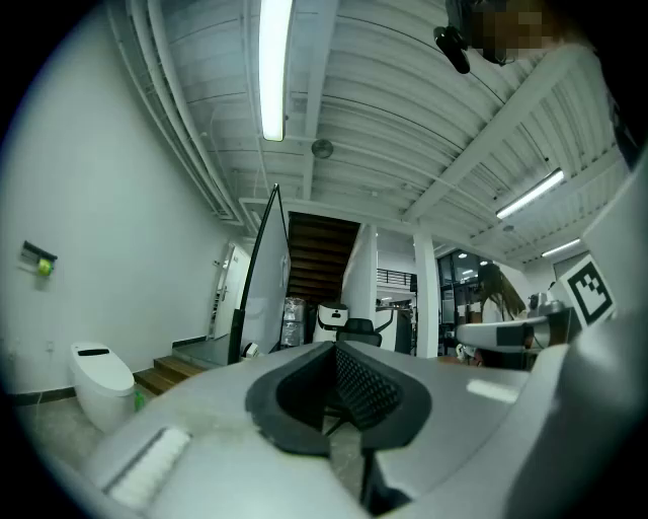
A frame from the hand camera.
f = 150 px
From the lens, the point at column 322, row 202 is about 2.124 m away.
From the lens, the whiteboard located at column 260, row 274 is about 0.613 m away.
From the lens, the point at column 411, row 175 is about 1.647 m away.
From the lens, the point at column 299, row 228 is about 2.641 m away.
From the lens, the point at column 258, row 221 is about 2.590 m away.
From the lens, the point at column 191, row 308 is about 1.953 m away.
